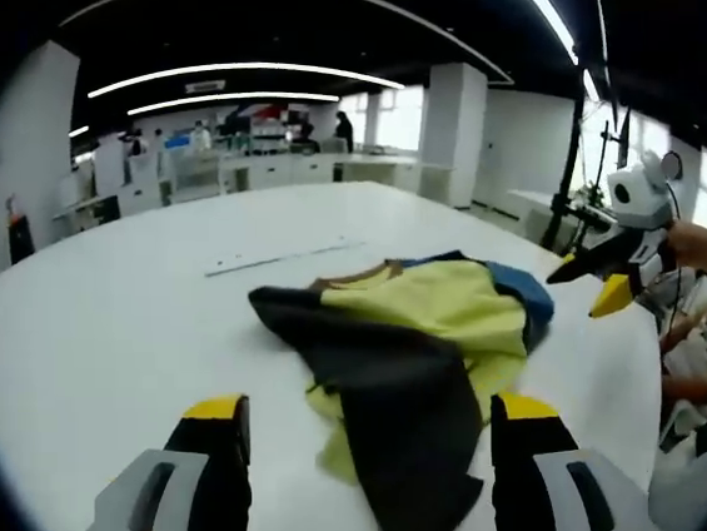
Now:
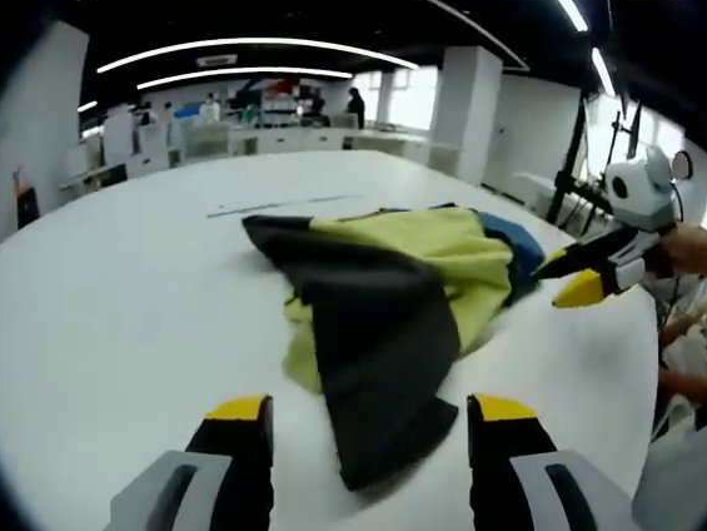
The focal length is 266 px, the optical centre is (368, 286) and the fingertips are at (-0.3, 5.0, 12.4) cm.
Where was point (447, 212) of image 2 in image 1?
[457, 266]
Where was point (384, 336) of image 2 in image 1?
[414, 430]
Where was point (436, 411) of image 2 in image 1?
[466, 486]
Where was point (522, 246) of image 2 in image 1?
[534, 301]
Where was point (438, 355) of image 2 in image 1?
[465, 439]
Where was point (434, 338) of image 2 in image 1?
[460, 423]
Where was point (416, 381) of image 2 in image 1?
[447, 465]
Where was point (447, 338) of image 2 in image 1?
[471, 420]
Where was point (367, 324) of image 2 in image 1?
[398, 423]
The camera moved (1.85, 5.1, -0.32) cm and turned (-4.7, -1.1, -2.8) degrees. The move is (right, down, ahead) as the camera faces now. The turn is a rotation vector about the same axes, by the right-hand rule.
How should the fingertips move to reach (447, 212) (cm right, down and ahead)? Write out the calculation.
Match in image 1: (457, 266)
Lens distortion: too large to triangulate
Estimated depth ~ 32.0 cm
Right of the camera ~ 10.0 cm
Down from the camera ~ -9.4 cm
From the fingertips = (right, down, depth) - fingertips = (10.0, -9.4, 32.0) - (-0.3, 5.0, 12.4) = (10.3, -14.4, 19.6) cm
Would closing now pinch that exact spot? no
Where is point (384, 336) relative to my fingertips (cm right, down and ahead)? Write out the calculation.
Match in image 1: (414, 430)
Lens distortion: too large to triangulate
Estimated depth ~ 16.3 cm
Right of the camera = (x - centre x) * depth / focal length = (384 - 368) * 16.3 / 266 = 1.0 cm
Down from the camera = (y - centre y) * depth / focal length = (336 - 286) * 16.3 / 266 = 3.1 cm
From the fingertips = (right, down, depth) - fingertips = (1.0, 3.1, 16.3) - (-0.3, 5.0, 12.4) = (1.3, -1.9, 3.9) cm
Would closing now pinch that exact spot? no
